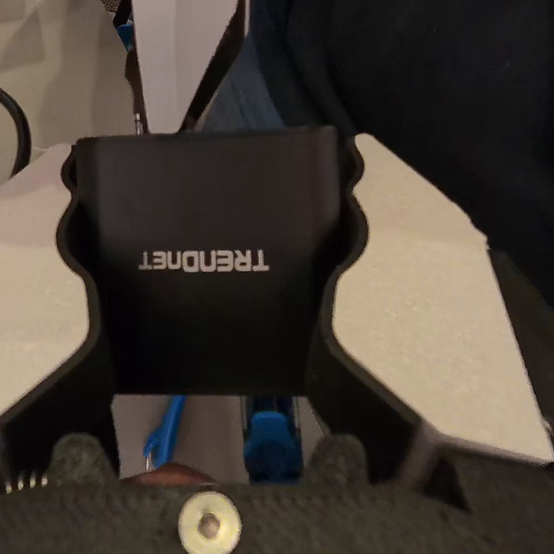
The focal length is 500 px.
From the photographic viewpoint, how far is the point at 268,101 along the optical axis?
404mm

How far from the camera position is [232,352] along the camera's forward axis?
9.9 centimetres

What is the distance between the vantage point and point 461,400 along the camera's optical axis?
72 millimetres

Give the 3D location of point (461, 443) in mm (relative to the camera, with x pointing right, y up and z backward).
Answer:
(21, -19, -68)

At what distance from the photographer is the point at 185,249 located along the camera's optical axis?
0.094 metres

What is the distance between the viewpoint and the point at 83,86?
312 mm

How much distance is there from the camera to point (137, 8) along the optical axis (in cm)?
7.3

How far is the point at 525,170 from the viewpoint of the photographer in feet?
1.020

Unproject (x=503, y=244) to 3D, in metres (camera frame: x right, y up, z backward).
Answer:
(0.148, 0.028, -0.361)

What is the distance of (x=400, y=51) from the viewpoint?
31.5 centimetres

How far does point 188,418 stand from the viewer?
309 mm
